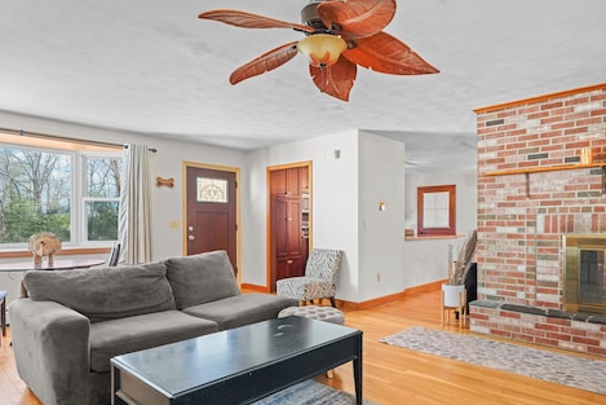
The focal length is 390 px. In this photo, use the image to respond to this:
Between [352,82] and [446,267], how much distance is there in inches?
224

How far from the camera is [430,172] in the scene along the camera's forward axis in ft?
28.6

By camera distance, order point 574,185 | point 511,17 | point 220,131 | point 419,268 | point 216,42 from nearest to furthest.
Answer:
point 511,17, point 216,42, point 574,185, point 220,131, point 419,268

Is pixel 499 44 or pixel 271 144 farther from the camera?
pixel 271 144

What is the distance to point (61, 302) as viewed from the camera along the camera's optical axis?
2813 millimetres

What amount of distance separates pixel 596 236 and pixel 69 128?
5.79 meters

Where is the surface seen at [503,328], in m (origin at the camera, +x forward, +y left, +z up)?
(3.58, -1.94, -1.22)

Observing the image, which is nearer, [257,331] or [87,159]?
[257,331]

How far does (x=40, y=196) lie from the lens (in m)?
5.12

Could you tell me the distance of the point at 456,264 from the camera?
445 cm

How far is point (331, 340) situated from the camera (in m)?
2.19

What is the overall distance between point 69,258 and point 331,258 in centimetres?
323

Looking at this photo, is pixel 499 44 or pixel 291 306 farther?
pixel 291 306

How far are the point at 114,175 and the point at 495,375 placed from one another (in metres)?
5.22

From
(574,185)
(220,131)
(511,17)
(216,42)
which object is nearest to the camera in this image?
(511,17)

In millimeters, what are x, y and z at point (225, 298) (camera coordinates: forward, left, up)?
(3609, 689, -869)

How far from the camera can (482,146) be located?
158 inches

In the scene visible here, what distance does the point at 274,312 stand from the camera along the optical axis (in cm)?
333

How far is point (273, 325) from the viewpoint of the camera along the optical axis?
255cm

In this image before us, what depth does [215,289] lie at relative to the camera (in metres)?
3.60

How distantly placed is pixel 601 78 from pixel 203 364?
3620 mm

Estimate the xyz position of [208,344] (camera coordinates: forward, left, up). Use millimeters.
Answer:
(2185, 509, -781)

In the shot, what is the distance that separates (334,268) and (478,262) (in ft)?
5.98
